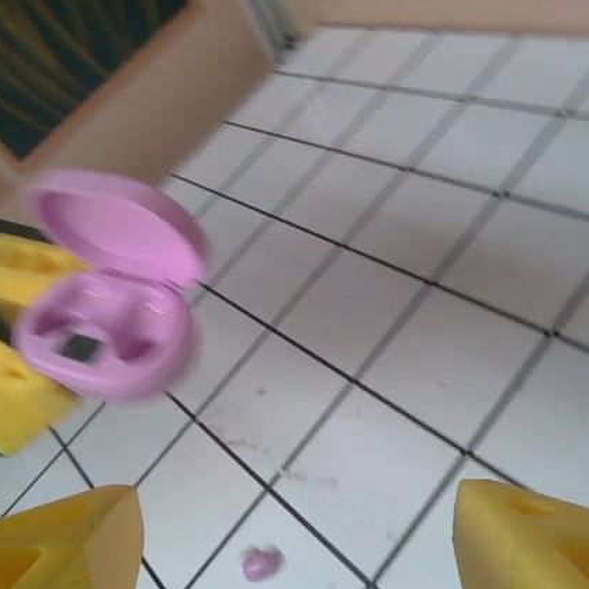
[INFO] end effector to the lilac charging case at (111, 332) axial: 7.5 centimetres
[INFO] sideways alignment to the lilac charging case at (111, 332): 5.3 centimetres to the left
